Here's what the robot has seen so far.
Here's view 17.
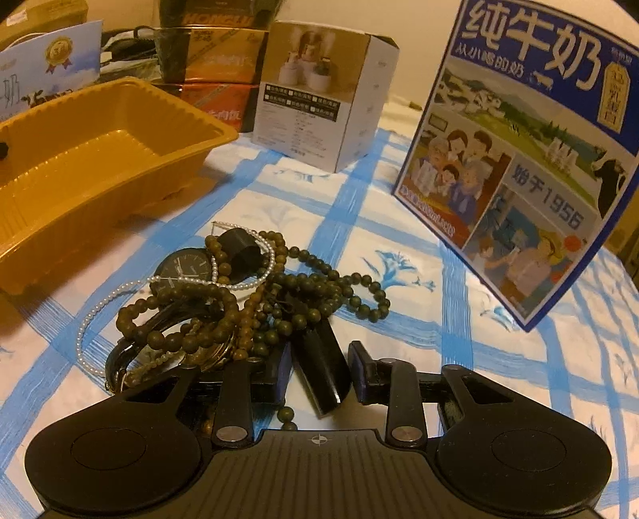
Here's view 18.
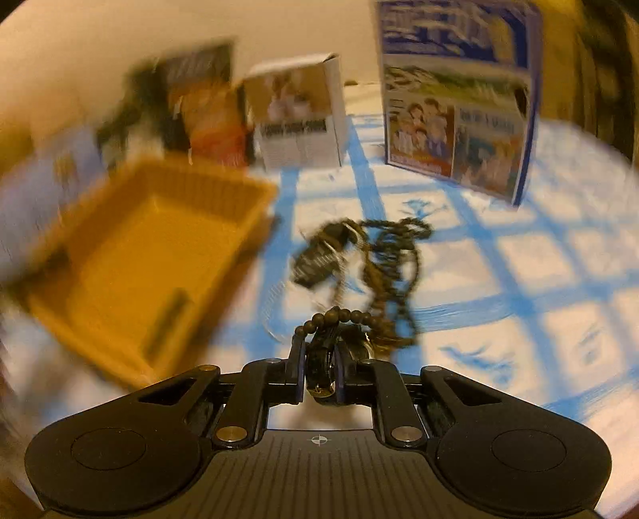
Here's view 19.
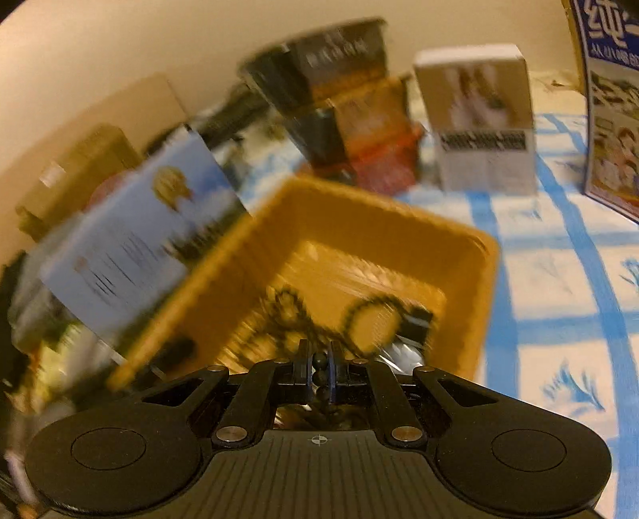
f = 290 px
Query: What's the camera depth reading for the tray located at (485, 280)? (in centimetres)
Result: 20.0cm.
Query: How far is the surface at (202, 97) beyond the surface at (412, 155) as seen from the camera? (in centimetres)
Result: 75.5cm.
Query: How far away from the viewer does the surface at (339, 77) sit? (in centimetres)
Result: 29.5cm.
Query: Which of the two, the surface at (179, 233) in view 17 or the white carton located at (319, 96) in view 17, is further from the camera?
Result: The white carton located at (319, 96) in view 17.
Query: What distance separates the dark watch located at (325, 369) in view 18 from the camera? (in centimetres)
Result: 12.9cm.
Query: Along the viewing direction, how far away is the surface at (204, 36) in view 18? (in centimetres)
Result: 86.0cm.
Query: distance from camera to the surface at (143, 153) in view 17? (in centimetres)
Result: 27.9cm.
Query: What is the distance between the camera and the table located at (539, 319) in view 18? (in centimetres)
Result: 21.2cm.
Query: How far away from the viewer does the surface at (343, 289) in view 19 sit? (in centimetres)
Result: 28.7cm.
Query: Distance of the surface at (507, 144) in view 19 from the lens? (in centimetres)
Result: 27.6cm.
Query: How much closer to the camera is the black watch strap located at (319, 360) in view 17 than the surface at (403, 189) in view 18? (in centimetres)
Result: 24.7cm.
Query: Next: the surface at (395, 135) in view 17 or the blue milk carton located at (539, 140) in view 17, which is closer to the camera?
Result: The blue milk carton located at (539, 140) in view 17.
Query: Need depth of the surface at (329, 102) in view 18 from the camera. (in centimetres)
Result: 39.2cm.
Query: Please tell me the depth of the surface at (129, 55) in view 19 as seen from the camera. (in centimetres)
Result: 92.7cm.
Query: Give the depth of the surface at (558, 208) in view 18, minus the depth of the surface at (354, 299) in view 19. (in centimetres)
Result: 4.5cm.
